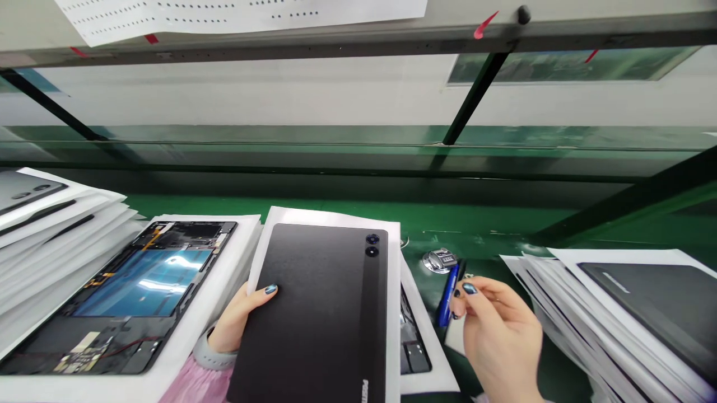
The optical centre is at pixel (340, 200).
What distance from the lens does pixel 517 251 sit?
37.5cm

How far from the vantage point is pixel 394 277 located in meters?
0.225

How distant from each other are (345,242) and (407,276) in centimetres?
16.6

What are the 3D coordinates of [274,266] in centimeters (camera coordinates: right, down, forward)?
(-8.5, 11.2, 22.3)

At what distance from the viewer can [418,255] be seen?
0.374 metres

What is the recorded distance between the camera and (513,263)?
0.335 meters

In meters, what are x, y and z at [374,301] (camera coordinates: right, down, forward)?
(0.037, 0.148, 0.191)

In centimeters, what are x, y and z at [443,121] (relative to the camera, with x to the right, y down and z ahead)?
(108.4, -111.5, 185.0)

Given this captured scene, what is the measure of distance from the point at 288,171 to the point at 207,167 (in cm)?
36.4

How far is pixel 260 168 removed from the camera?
0.701m

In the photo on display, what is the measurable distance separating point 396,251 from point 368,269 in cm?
6.1

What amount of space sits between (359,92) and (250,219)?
2105 millimetres

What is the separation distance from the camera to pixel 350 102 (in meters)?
1.885

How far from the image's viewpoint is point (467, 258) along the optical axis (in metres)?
0.368

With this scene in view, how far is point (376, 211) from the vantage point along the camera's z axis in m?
0.489

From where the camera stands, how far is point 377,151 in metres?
0.870
